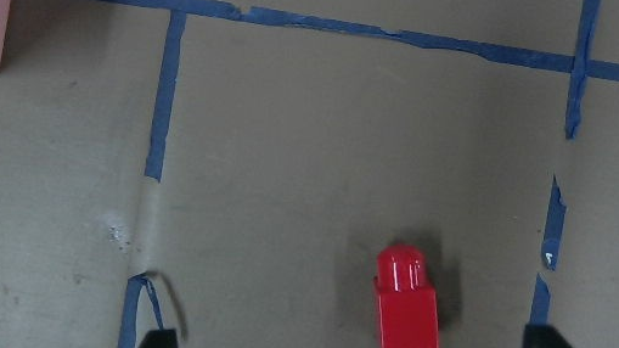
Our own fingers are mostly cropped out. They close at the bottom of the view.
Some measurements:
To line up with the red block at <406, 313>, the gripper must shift right.
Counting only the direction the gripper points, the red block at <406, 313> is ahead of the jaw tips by 0.14 m.
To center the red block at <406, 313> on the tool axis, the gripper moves 0.04 m right and 0.05 m down.
